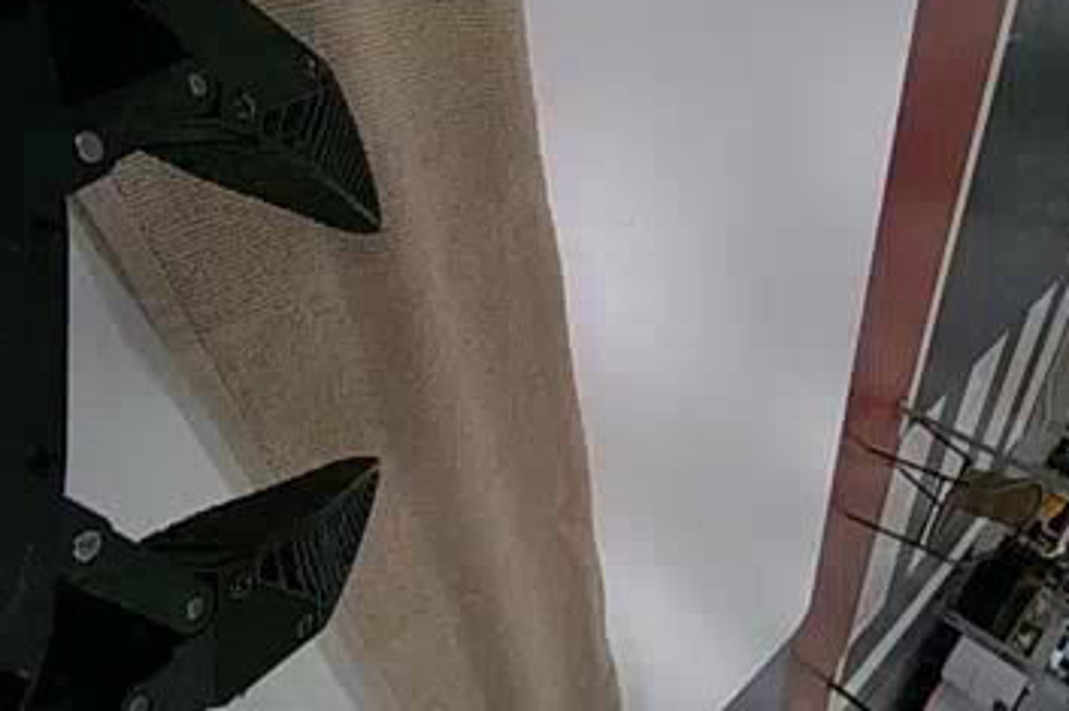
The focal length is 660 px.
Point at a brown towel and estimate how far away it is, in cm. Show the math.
Location: (361, 343)
Endpoints: (188, 381), (566, 328)
Apparent size = sqrt((566 - 188)^2 + (381 - 328)^2) = 382 px
Real size ≈ 16.3 cm
Depth = focal length * real size / apparent size = 660 * 16.3 / 382 = 28.2 cm
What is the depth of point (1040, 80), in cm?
305.8
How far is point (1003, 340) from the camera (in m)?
4.361
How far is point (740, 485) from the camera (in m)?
0.564
